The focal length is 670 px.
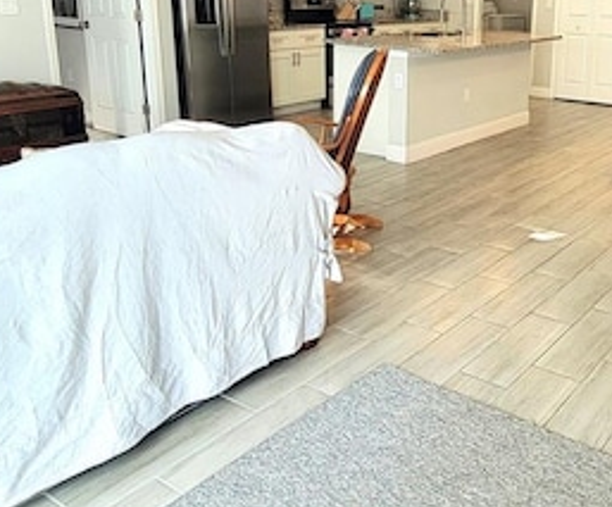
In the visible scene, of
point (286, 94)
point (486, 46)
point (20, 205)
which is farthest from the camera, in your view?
point (286, 94)

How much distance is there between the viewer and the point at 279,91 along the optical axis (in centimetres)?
697

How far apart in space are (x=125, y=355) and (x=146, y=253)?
31 cm

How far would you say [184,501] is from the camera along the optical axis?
2120 millimetres

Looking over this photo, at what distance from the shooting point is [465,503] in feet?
6.73

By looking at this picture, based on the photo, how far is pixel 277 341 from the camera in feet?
8.69

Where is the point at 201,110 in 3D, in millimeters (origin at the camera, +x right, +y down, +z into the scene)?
(-916, -1299, 5809)

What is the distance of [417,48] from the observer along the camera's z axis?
4.95 meters

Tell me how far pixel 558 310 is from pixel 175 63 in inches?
151

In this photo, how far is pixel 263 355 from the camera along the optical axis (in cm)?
261

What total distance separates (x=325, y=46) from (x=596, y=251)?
14.9 ft

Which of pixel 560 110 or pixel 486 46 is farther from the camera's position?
pixel 560 110

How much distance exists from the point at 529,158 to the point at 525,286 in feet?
8.37

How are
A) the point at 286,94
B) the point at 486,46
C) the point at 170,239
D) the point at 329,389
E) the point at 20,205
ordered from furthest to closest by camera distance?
the point at 286,94 > the point at 486,46 > the point at 329,389 > the point at 170,239 > the point at 20,205

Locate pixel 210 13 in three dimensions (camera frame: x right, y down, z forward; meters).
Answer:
(-0.83, -2.13, 5.61)

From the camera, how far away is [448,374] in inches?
104

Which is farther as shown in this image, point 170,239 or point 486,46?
point 486,46

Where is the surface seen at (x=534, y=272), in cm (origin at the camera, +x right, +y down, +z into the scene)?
(119, 7, 346)

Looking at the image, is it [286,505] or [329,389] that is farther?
[329,389]

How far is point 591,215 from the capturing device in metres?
4.23

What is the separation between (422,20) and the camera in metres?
8.48

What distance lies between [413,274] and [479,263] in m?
0.40

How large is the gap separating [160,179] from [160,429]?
34.8 inches
